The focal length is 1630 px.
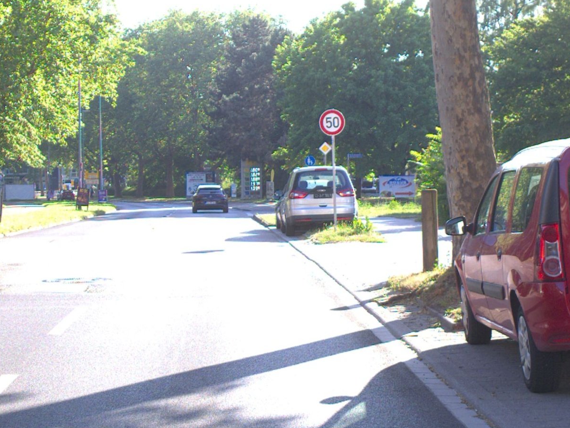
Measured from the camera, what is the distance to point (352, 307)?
17776 millimetres

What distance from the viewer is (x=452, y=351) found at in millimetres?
13352

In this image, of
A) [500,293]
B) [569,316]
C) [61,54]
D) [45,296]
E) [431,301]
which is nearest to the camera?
[569,316]

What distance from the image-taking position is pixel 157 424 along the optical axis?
377 inches

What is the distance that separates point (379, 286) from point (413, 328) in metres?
5.51

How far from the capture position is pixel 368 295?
1935cm

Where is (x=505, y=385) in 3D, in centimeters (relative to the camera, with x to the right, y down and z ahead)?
(150, 116, 1118)

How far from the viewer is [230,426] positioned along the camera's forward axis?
971cm

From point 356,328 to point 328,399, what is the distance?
4.68 meters

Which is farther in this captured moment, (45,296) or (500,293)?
(45,296)

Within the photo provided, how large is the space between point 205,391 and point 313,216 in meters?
29.2

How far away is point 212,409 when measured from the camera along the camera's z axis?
10.3 meters

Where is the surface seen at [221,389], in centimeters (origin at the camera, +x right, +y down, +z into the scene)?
(-44, 119, 1115)

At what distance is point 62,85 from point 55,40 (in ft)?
23.2

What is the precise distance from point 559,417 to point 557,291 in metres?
0.82

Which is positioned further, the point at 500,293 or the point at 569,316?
the point at 500,293

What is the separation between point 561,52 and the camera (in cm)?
6983

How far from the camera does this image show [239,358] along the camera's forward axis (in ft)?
42.7

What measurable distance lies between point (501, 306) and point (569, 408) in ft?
6.79

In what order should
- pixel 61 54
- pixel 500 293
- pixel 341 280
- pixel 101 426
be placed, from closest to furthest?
pixel 101 426 → pixel 500 293 → pixel 341 280 → pixel 61 54

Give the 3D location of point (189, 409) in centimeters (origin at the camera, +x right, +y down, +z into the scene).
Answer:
(-60, 123, 1031)

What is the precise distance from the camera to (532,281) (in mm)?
10567

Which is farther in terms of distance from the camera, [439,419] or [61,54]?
[61,54]
